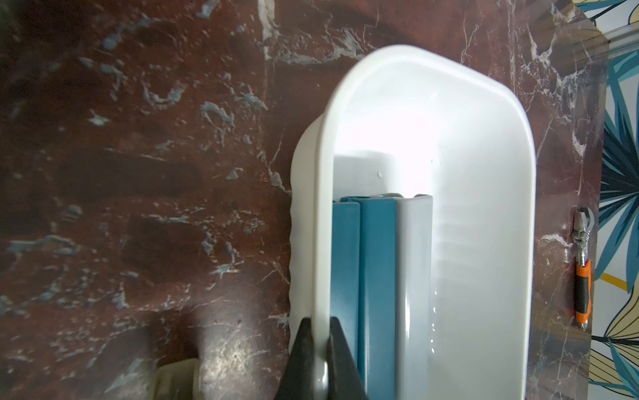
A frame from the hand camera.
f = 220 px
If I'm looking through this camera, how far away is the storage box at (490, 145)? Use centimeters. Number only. 16.1
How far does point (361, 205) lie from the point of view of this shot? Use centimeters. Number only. 12.6
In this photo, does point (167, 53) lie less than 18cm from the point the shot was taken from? yes
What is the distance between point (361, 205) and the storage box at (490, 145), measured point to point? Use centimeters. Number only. 11.3
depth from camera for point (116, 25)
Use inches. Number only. 3.9
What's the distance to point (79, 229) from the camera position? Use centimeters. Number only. 9.7
